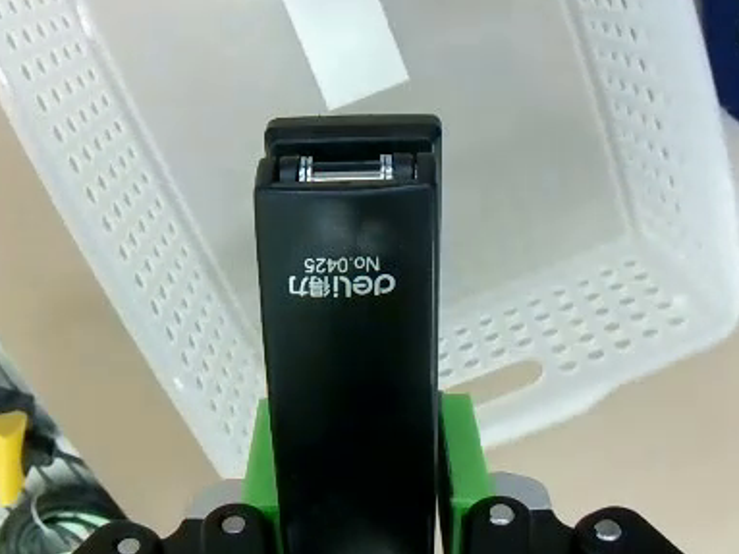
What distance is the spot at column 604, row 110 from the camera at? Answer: About 11.2 inches from the camera.
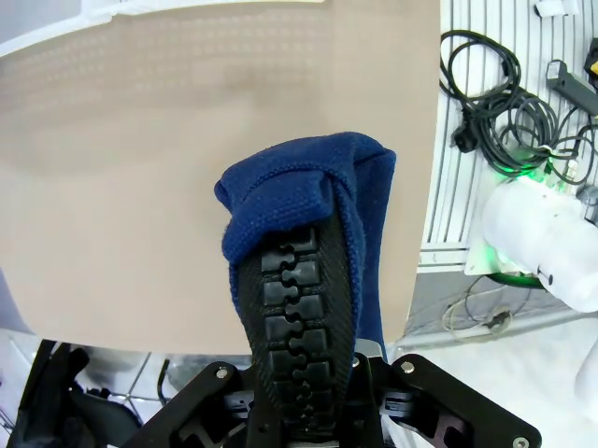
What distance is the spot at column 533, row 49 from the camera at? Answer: About 16.1 inches from the camera.
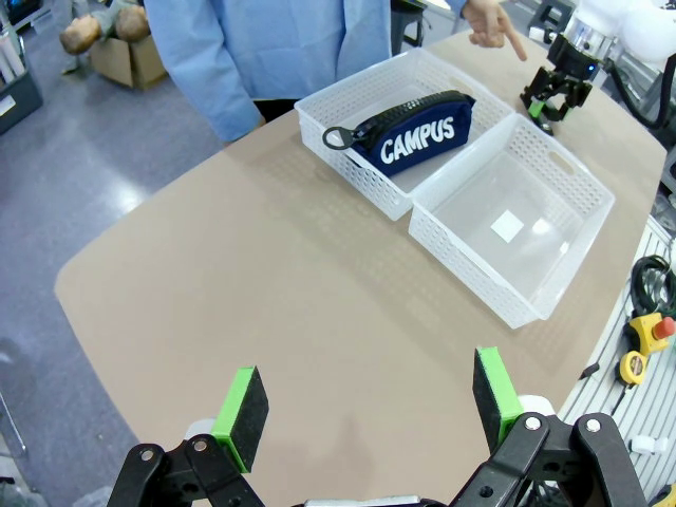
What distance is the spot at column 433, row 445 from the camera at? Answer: About 15.2 inches from the camera.
